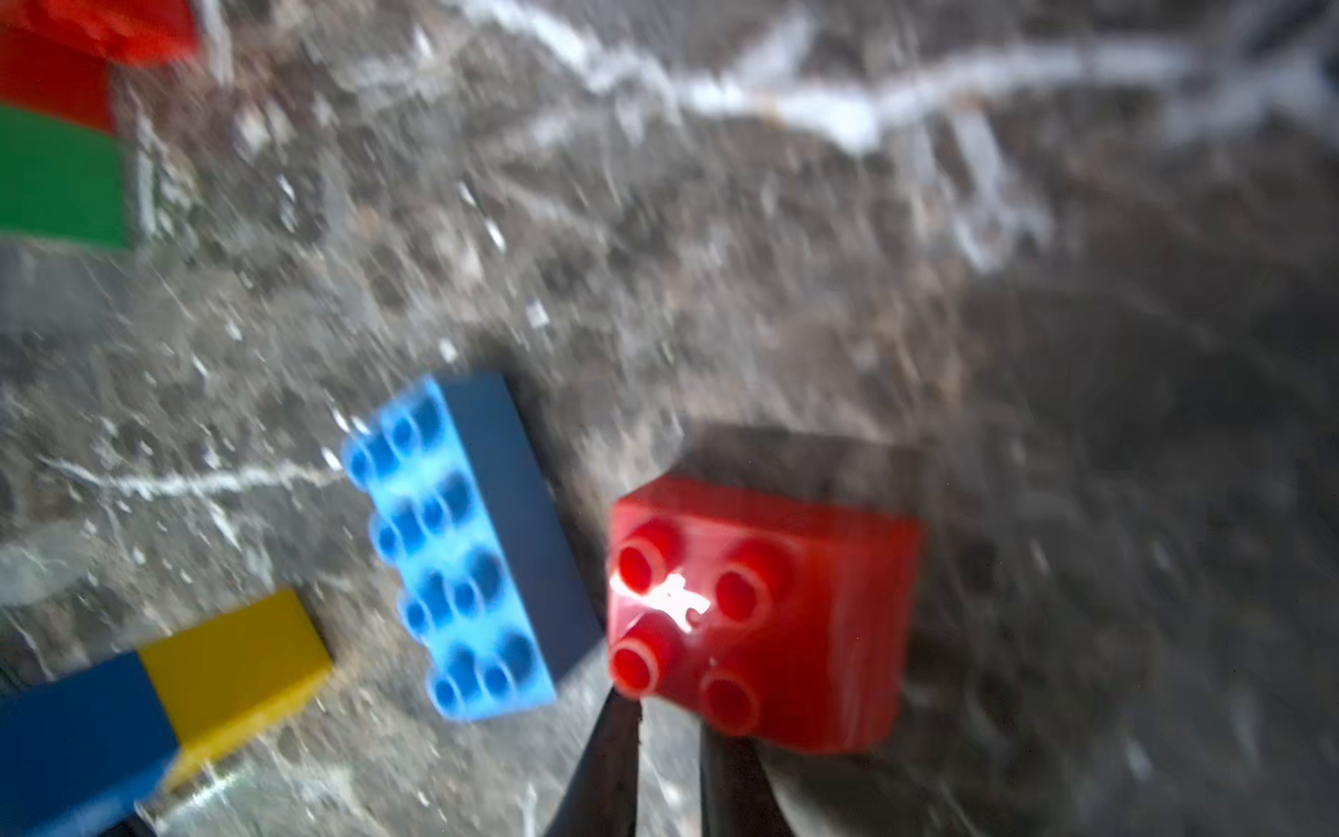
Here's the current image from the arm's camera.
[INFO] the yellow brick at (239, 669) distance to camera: 14.1 cm
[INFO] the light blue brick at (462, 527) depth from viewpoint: 9.7 cm
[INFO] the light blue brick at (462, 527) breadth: 3.7 cm
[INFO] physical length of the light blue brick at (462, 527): 6.5 cm
